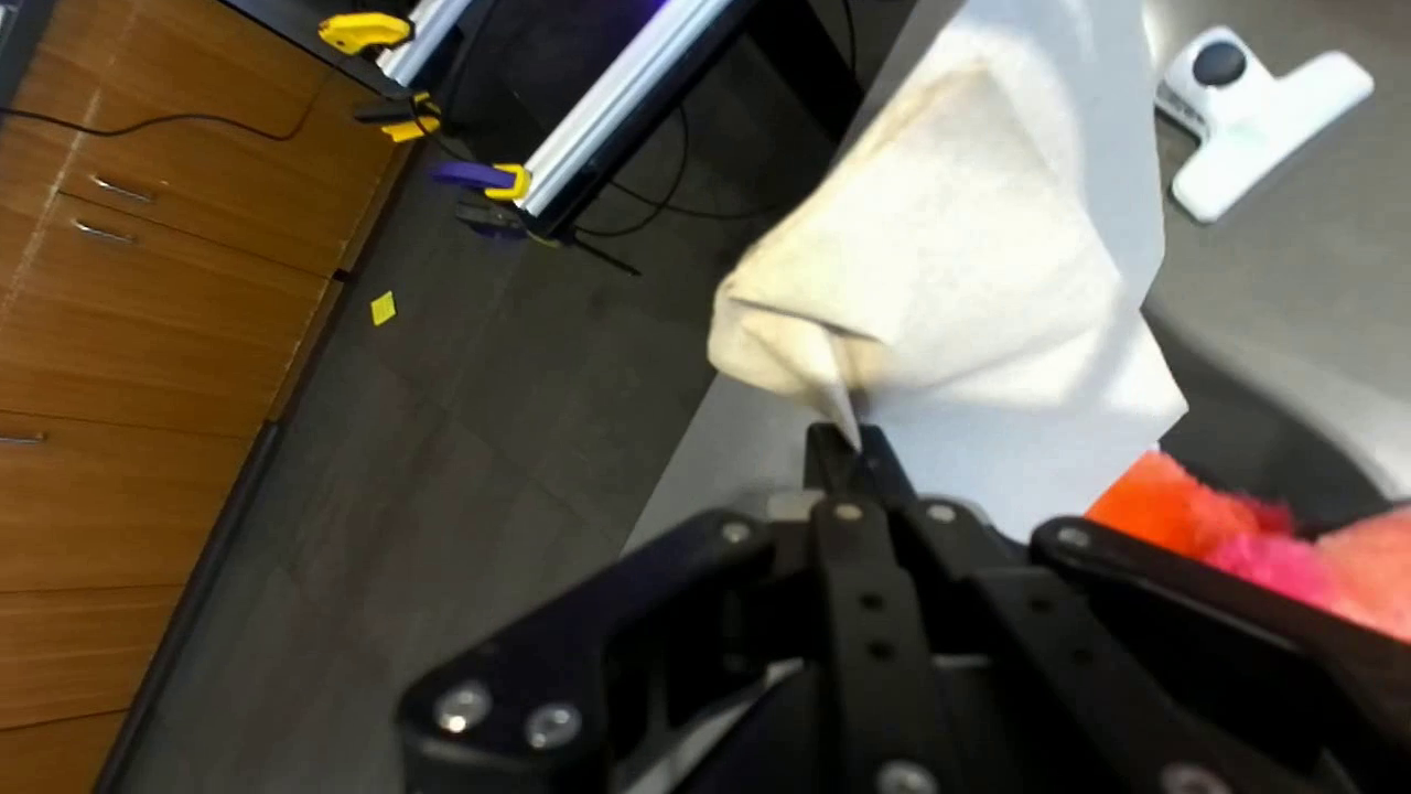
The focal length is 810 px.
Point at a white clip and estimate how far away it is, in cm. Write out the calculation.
Location: (1257, 128)
Opposite edges: (1192, 39), (1288, 156)
Span in pixels = sqrt((1288 - 1192)**2 + (156 - 39)**2) = 151 px
Physical span ~ 7.0 cm
Distance = focal length * physical span / span in pixels = 810 * 7.0 / 151 = 37.5 cm
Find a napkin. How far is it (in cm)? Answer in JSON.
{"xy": [938, 233], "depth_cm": 14.5}
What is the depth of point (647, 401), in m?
1.66
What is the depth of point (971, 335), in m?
0.15
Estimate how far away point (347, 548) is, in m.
2.06
